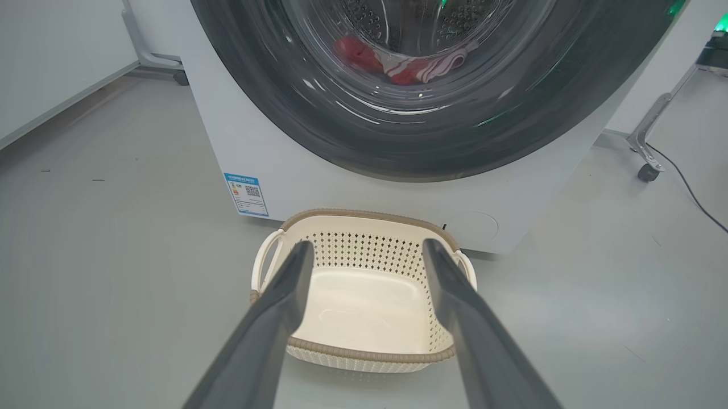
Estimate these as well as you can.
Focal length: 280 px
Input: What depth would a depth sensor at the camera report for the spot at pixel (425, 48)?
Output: roughly 379 mm
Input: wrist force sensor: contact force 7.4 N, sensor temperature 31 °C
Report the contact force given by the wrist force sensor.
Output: The contact force is 7.4 N.
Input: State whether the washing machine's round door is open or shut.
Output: Shut
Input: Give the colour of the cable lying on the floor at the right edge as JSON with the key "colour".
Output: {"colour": "black"}
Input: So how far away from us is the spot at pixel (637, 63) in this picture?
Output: roughly 255 mm
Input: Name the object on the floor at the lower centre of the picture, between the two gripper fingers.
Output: It is a plastic laundry basket with two handles.
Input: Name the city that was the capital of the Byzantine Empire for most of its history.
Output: Constantinople was the capital of the Byzantine Empire for most of its history.
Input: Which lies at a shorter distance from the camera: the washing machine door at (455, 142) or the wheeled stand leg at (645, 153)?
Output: the washing machine door
